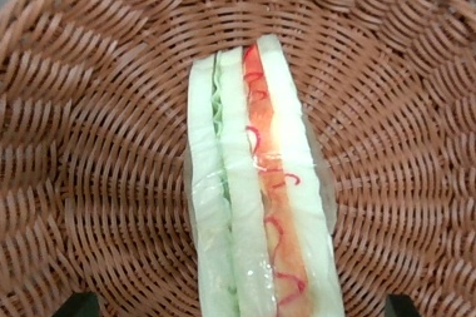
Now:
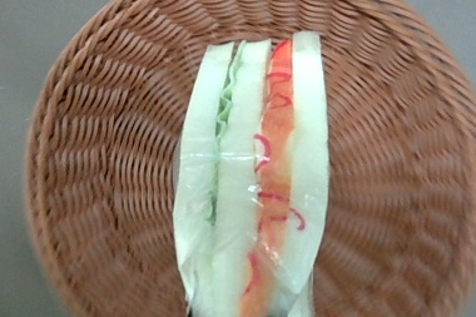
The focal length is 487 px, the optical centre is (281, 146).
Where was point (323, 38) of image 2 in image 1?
[346, 16]
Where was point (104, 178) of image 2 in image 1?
[52, 184]
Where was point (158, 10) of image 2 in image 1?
out of view
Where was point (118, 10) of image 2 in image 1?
out of view
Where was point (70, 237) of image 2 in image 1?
[1, 263]
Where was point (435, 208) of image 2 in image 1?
out of view
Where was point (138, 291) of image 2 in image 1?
out of view
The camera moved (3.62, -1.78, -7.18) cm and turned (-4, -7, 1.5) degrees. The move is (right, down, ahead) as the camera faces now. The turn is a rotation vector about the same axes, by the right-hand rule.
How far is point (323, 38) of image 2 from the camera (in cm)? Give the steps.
In image 1: (346, 16)
Lens distortion: small
Corrected for the turn = (346, 16) rotated by (4, 7, -1.5) degrees = (406, -27)
Parallax in x = 406 - 323 = 83 px
Pixels from centre = 406 - 281 = 125 px
Depth = (focal length · move right - pixels from centre · move ahead) / parallax = (487 · 3.62 - 125 · (-7.18)) / 83 = (1762.94 - (-897.5)) / 83 = 2660.44 / 83 = 32.1 cm
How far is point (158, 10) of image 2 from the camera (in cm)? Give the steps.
In image 1: out of view, so can't triangulate
Depth ≈ 29.5 cm
